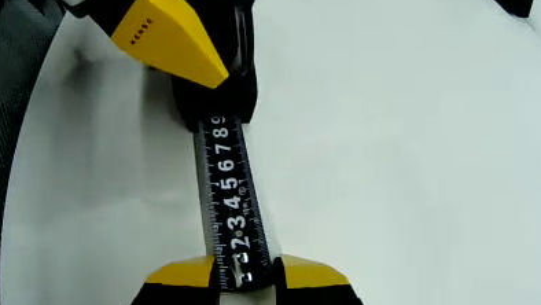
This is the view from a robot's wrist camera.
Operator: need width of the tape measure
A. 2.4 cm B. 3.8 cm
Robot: A
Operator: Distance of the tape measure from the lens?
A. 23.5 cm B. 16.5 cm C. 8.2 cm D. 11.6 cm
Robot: D
